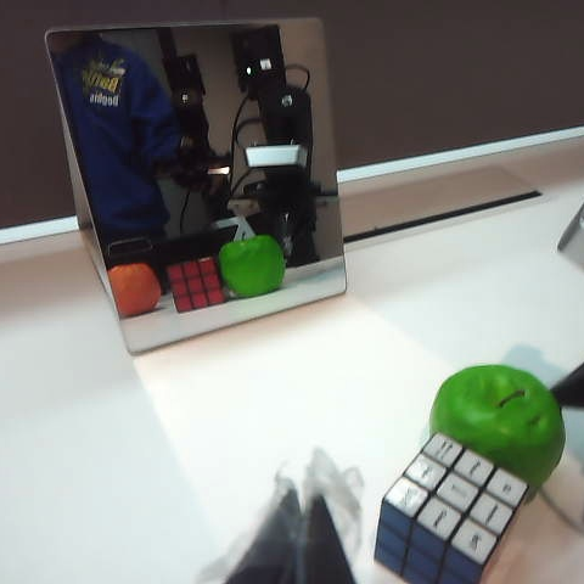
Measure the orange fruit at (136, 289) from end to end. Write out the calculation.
Physical size ≈ 3.9 cm
Edge pixels: (129, 264), (143, 312)
Apparent size = sqrt((143 - 129)^2 + (312 - 264)^2) = 50 px
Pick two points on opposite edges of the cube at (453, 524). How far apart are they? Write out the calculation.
Physical size ≈ 5.7 cm
Edge pixels: (389, 487), (496, 548)
Apparent size = sqrt((496 - 389)^2 + (548 - 487)^2) = 123 px
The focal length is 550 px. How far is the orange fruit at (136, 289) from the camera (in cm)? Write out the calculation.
Distance from the camera = focal length * physical size / apparent size = 550 * 3.9 / 50 = 42.9 cm
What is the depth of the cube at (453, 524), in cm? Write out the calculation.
Distance from the camera = focal length * physical size / apparent size = 550 * 5.7 / 123 = 25.5 cm
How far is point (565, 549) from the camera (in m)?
0.322
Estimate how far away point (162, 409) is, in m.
0.391
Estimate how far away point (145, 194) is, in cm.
40.5
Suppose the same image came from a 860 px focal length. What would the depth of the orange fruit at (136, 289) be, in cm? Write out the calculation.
Distance from the camera = focal length * physical size / apparent size = 860 * 3.9 / 50 = 67.1 cm
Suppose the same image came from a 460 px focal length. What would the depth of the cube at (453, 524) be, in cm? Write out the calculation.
Distance from the camera = focal length * physical size / apparent size = 460 * 5.7 / 123 = 21.3 cm
